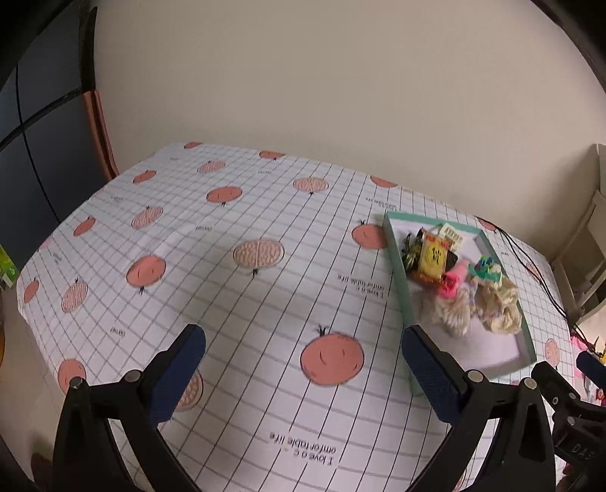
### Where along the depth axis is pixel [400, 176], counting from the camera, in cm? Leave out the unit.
52.5

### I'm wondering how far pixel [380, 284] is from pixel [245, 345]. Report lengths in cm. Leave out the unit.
19.3

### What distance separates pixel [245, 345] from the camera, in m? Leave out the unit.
0.241

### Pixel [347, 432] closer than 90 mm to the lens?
nope

